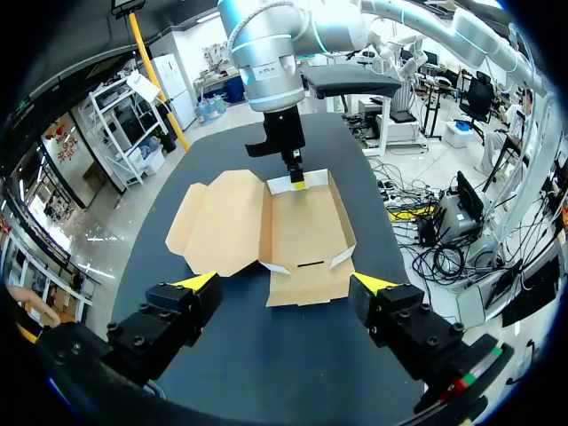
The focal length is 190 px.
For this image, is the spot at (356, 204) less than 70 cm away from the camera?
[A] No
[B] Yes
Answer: B
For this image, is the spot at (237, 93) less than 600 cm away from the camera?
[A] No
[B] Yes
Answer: B
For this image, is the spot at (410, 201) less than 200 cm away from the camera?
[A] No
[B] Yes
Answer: B
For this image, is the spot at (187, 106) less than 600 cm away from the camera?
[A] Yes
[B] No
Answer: A
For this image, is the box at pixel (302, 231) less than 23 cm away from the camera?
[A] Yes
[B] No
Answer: B
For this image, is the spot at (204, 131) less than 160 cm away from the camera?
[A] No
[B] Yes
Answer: A
